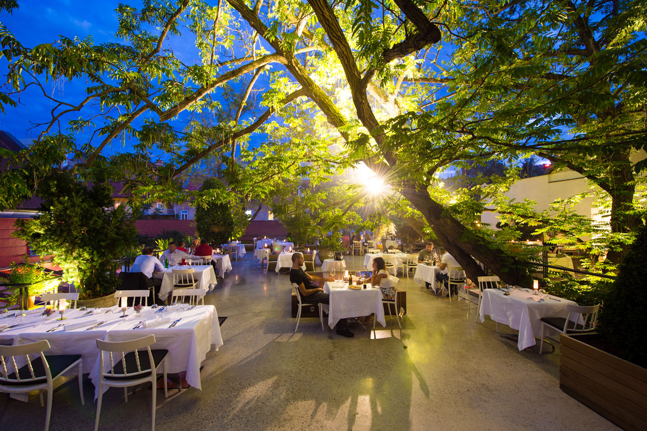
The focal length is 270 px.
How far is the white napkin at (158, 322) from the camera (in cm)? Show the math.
Endpoints: (142, 325), (170, 319)
Real size ≈ 32.5 cm
Size in pixels = √((170 − 142)² + (325 − 319)²) = 29 px
Depth = focal length × real size / size in pixels = 270 × 32.5 / 29 = 302.6 cm
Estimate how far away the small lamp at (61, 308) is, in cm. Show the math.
Endpoints: (62, 298), (62, 320)
Real size ≈ 27.5 cm
Size in pixels = 320 − 298 = 22 px
Depth = focal length × real size / size in pixels = 270 × 27.5 / 22 = 337.5 cm
